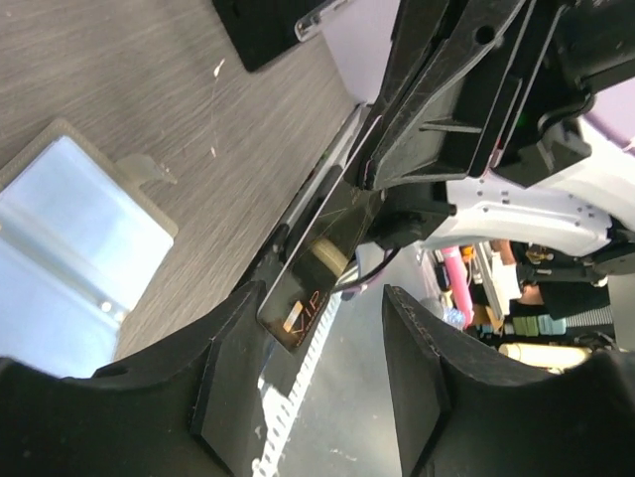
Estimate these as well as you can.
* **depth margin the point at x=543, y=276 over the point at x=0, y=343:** 120.2 cm
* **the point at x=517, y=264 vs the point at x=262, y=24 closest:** The point at x=262, y=24
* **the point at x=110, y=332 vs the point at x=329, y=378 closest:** The point at x=110, y=332
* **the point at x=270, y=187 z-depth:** 44.4 cm
